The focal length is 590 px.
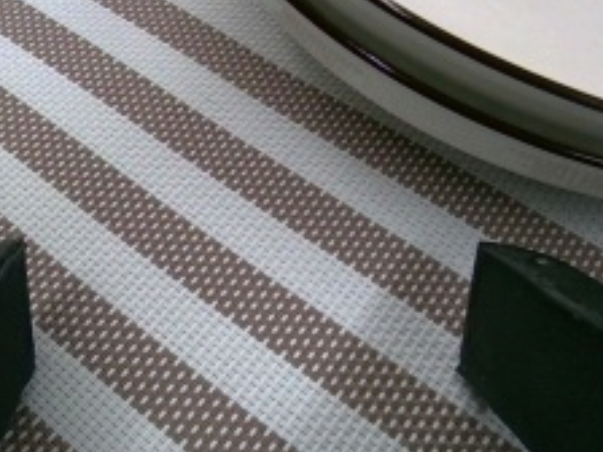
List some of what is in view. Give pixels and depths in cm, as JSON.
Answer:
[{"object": "brown-and-white striped woven placemat", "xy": [192, 313], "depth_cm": 10.3}]

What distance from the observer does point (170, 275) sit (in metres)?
0.106

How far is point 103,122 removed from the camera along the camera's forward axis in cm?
12.1

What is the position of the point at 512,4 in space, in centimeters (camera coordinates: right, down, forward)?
(4.6, -4.9, 14.1)

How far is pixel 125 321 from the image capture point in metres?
0.100

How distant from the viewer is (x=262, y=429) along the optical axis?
9.5cm

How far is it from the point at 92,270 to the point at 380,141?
66 mm

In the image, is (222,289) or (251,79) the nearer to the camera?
(222,289)

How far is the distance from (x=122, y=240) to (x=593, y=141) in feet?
0.255

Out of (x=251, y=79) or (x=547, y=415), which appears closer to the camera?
(x=547, y=415)

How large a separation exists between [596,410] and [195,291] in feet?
0.207

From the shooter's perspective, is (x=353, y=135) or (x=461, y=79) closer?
(x=461, y=79)

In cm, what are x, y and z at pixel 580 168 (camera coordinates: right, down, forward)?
(4.0, -0.8, 9.5)

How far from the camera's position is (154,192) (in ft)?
0.374

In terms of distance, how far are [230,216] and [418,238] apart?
0.037 m

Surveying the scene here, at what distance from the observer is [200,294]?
10.5cm

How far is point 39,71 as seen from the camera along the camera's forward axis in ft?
0.412

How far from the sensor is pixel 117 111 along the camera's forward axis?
123mm
